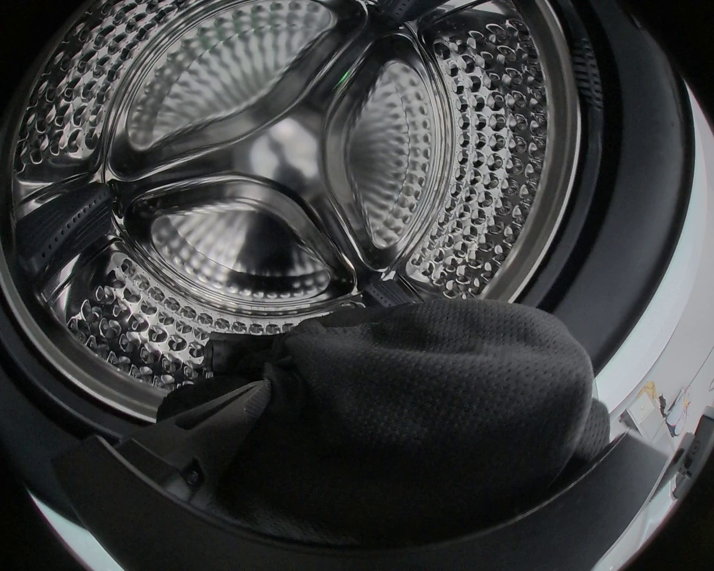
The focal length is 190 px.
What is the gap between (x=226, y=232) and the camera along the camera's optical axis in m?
0.23

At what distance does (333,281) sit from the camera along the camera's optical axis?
335 millimetres

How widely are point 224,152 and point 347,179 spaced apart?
0.16 m

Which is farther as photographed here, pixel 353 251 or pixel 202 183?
pixel 353 251

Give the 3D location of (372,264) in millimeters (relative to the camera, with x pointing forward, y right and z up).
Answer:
(340, 30, 37)

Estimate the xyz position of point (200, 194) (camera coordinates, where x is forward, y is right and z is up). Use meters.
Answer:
(0.186, -0.194, 0.113)

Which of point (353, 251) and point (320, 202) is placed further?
point (353, 251)

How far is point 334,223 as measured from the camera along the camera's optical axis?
0.902 ft

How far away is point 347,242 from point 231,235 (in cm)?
17.2

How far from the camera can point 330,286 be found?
1.101 ft

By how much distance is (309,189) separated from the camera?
229 millimetres

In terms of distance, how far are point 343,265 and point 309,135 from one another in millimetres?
201

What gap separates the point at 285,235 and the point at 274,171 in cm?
8.9

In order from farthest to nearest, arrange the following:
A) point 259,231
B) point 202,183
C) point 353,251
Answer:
point 353,251
point 259,231
point 202,183

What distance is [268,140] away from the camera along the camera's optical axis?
0.18 m

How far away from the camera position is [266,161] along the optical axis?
7.50 inches

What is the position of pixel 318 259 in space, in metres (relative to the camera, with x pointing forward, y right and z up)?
(0.304, -0.060, 0.041)

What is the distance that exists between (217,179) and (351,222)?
19.1 centimetres

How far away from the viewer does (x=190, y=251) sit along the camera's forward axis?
0.21m

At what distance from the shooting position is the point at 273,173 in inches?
7.97

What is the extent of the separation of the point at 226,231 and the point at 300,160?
135 millimetres

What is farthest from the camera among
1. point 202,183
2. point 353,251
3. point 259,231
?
point 353,251

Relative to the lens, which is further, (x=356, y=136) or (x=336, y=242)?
(x=336, y=242)
